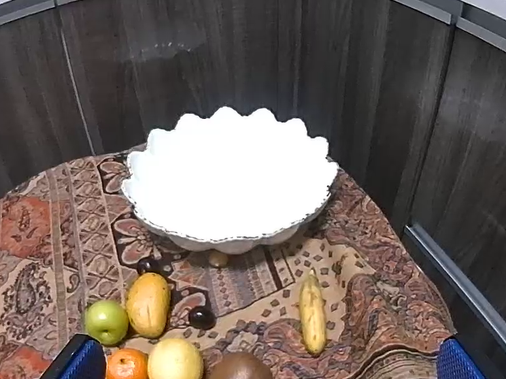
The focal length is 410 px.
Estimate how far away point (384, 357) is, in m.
0.353
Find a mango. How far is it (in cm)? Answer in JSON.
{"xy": [149, 306], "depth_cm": 41.2}
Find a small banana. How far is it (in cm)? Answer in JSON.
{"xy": [312, 313], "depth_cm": 40.8}
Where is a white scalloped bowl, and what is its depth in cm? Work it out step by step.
Position in the image: (233, 181)
Edges: (128, 175), (331, 185)
Size in the image = √((331 - 128)² + (185 - 175)²) = 203 px
Real size ≈ 27.4 cm
Depth = focal length × real size / size in the image = 410 × 27.4 / 203 = 55.3 cm
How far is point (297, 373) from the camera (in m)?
0.387
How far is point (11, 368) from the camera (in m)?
0.364
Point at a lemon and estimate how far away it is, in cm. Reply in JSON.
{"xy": [175, 368], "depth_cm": 34.3}
